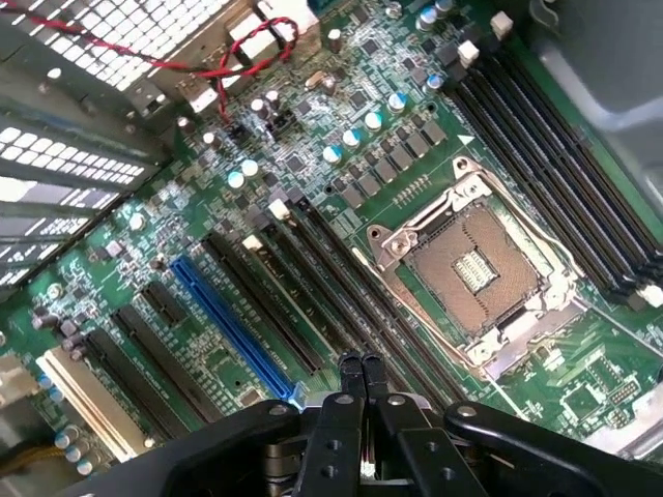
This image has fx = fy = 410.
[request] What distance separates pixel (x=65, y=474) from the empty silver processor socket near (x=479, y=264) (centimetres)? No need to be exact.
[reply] ~24cm
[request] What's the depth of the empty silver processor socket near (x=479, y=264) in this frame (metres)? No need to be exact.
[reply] ~0.21m
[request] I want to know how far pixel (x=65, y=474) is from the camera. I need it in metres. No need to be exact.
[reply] ~0.21m
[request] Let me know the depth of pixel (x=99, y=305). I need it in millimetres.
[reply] ~216mm
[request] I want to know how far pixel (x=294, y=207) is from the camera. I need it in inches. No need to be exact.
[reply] ~8in
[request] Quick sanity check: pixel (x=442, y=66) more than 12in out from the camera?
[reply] Nope
